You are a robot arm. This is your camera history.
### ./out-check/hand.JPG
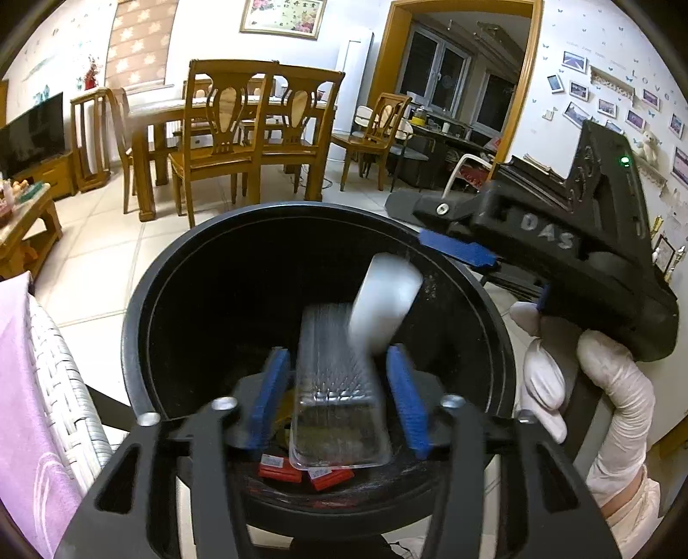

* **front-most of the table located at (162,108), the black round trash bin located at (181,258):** The black round trash bin
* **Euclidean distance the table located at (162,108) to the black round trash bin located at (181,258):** 1604 mm
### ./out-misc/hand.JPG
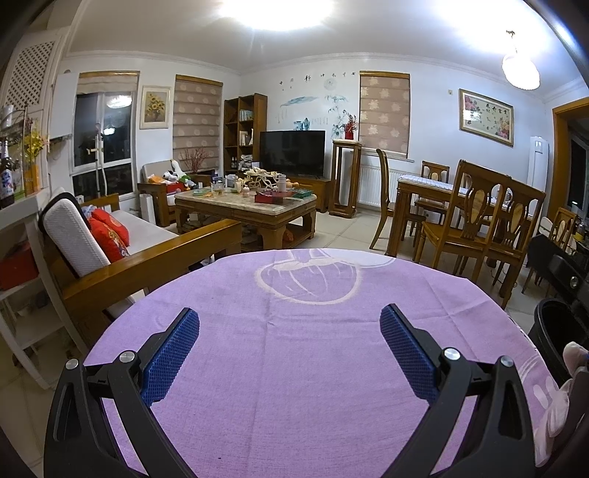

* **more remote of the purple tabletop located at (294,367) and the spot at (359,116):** The spot at (359,116)
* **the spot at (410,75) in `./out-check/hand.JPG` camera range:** 2952 mm
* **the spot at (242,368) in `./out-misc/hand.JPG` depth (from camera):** 190 mm
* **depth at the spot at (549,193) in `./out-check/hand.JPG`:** 1040 mm
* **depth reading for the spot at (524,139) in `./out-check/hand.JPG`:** 1391 mm
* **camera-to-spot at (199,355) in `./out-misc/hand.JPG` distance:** 195 mm
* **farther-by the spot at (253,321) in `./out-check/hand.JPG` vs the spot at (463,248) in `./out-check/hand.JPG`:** 118 mm
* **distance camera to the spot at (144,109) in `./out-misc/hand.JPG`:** 2403 mm
